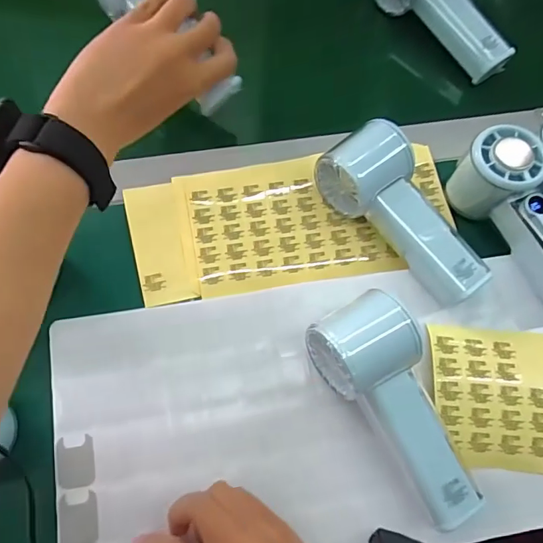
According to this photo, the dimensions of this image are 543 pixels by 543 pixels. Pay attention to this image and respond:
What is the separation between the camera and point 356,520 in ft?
0.990

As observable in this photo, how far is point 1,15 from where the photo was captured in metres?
1.009

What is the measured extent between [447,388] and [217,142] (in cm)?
30.3

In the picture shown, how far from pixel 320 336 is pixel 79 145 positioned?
0.190 m

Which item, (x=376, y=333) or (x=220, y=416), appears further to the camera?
(x=220, y=416)

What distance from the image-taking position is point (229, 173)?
39.1cm

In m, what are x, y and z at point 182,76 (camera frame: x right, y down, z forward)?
(-0.062, -0.133, 0.311)

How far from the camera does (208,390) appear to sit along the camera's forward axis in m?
0.329

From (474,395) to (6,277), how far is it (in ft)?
1.030

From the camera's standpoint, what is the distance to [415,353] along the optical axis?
29.9cm

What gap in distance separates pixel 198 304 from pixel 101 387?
94 millimetres

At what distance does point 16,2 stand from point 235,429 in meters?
1.135

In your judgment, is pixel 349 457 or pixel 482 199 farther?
pixel 482 199

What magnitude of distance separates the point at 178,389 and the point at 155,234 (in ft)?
0.415

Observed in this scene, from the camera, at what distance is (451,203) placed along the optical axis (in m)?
0.405

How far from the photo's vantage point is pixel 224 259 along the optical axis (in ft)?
1.200

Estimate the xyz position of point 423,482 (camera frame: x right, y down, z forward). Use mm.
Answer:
(96, 135, 291)

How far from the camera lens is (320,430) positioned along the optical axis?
319 millimetres

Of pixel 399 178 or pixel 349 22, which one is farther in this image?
pixel 349 22

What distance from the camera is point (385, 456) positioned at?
311 mm

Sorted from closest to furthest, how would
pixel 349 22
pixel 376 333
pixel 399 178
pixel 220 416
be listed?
pixel 376 333 < pixel 220 416 < pixel 399 178 < pixel 349 22

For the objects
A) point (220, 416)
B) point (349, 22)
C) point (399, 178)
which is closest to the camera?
point (220, 416)

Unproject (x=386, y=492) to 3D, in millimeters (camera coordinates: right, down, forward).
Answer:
(77, 150, 305)
